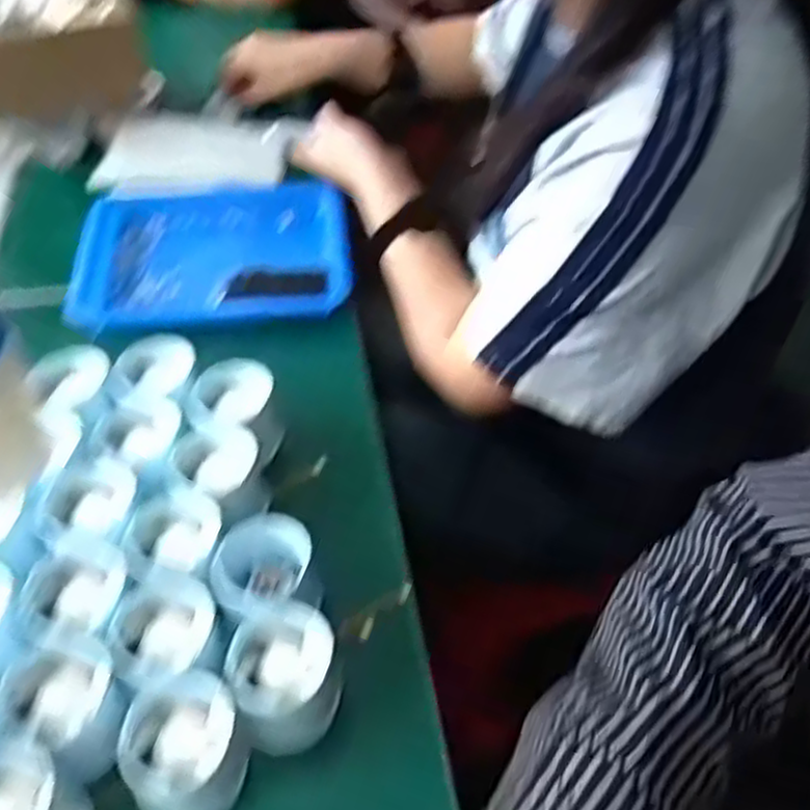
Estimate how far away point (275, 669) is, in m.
0.392
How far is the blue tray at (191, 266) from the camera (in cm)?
68.2
